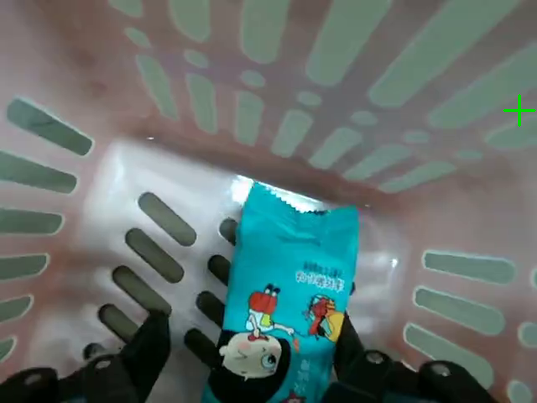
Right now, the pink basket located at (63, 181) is 4.0 inches from the gripper tips.
